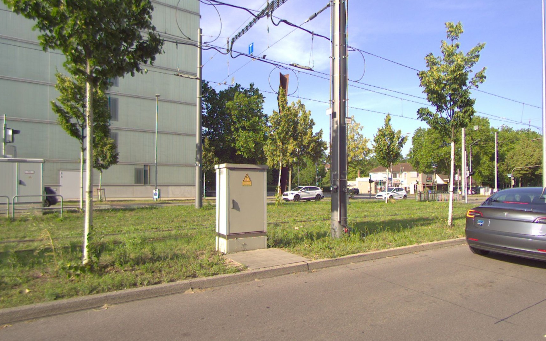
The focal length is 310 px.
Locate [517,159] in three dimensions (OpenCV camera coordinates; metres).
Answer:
(50.18, -2.06, 64.74)

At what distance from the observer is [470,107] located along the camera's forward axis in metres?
9.08

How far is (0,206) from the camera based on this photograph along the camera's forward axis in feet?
35.9

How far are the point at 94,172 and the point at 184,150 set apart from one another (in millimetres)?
9840

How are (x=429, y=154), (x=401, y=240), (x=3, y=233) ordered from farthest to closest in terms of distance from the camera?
(x=429, y=154)
(x=3, y=233)
(x=401, y=240)

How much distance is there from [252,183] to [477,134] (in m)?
72.1

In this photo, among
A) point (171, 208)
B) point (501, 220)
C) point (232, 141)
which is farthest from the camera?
point (232, 141)

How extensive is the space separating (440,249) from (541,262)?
5.53 ft

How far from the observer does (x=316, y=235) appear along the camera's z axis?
771cm

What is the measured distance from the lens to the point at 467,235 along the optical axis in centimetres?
625

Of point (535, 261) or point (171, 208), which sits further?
point (171, 208)

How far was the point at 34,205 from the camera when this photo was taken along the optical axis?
1251 centimetres

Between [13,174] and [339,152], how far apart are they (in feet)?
41.8

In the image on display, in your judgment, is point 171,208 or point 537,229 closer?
point 537,229

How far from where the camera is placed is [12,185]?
1215 cm

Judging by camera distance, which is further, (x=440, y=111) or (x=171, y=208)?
(x=171, y=208)

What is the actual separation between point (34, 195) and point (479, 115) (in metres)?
76.3

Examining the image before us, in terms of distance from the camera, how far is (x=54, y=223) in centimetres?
1034

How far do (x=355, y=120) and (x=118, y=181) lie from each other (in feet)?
101

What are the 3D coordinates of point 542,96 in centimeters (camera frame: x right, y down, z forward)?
(1144, -300, 1349)

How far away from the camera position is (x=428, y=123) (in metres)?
10.3

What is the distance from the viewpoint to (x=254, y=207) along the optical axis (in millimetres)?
6230

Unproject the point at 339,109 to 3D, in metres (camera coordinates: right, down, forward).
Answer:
(1.61, -1.43, 7.64)
